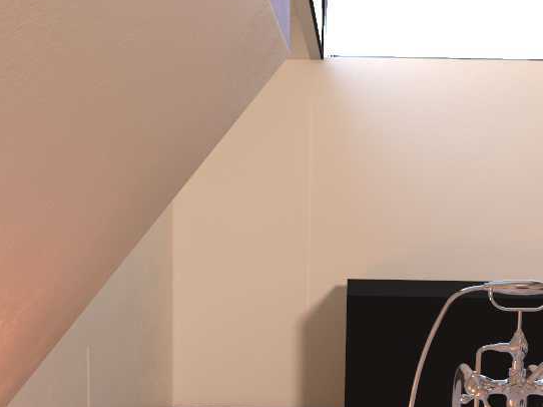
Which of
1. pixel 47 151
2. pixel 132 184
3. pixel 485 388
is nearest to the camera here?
pixel 47 151

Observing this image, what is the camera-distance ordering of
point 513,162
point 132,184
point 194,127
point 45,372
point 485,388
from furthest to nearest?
point 513,162 → point 45,372 → point 194,127 → point 132,184 → point 485,388

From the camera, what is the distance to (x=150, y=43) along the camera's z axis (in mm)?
1347

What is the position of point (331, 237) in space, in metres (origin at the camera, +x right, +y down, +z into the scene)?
(0.32, 0.18, 4.82)

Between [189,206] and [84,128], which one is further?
[189,206]

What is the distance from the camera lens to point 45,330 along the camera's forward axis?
2.19 metres

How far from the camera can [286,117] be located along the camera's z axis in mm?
4845

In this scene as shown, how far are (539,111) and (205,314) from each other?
83.2 inches

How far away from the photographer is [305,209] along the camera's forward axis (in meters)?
4.83

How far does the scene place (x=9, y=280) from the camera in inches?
62.5

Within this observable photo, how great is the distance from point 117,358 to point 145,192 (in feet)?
6.12

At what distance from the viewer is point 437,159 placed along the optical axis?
4.77 metres

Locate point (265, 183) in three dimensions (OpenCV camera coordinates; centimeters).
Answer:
(-3, -10, 485)

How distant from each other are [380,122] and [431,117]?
0.28m

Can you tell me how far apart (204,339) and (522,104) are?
214 cm

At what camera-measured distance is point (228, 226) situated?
4868 millimetres

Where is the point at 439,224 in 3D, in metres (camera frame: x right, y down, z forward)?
(0.91, 0.11, 4.77)

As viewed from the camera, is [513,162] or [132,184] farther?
[513,162]

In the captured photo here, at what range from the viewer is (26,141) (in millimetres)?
1188

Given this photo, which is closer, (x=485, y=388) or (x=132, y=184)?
(x=485, y=388)

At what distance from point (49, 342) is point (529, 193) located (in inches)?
122

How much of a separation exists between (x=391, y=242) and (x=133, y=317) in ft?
4.94

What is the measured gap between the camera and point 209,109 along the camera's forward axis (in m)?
2.03
